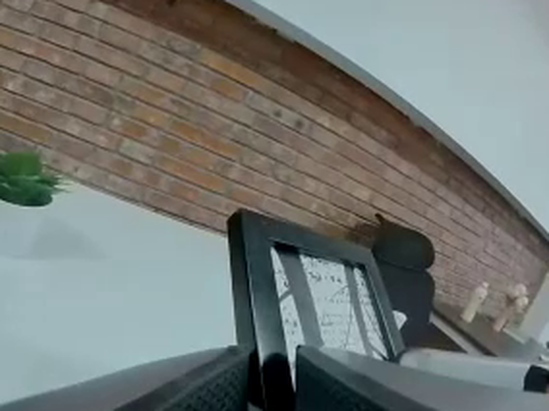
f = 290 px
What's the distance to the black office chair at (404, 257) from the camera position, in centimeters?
102.2 centimetres

